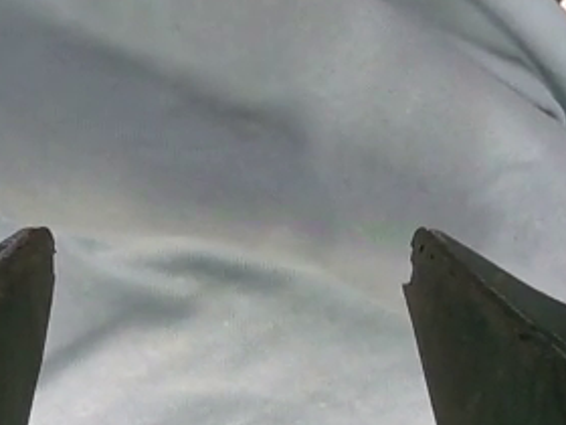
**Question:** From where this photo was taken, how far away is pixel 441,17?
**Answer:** The camera is 19.0 cm from pixel 441,17.

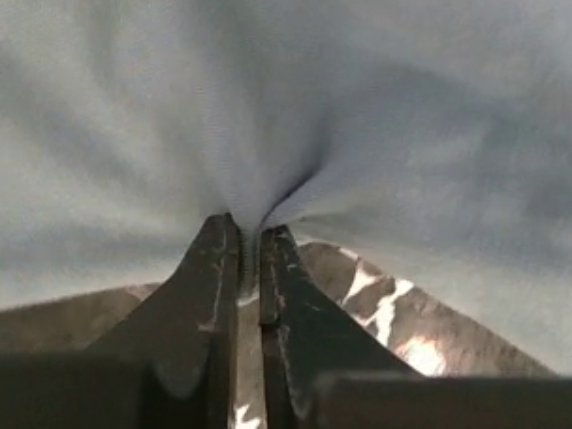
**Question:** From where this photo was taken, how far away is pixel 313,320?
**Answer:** The camera is 9.7 cm from pixel 313,320.

